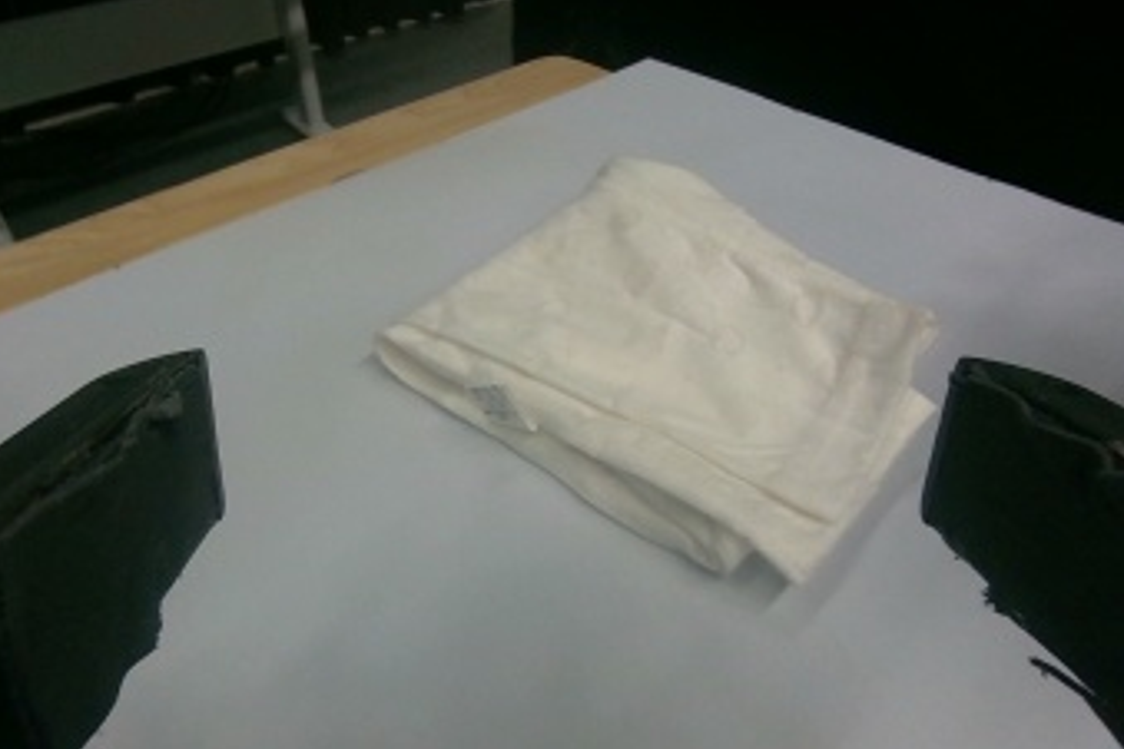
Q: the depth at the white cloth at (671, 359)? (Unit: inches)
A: 10.5
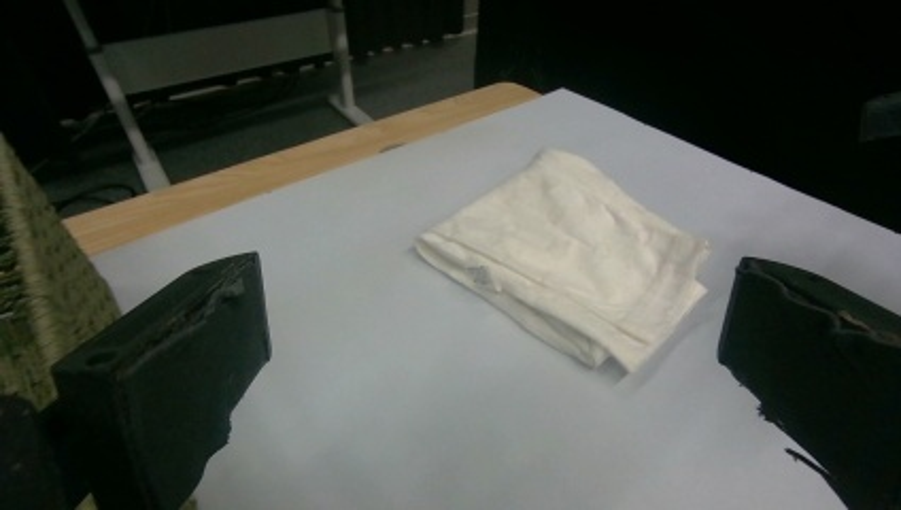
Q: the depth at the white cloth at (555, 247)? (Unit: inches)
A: 13.2
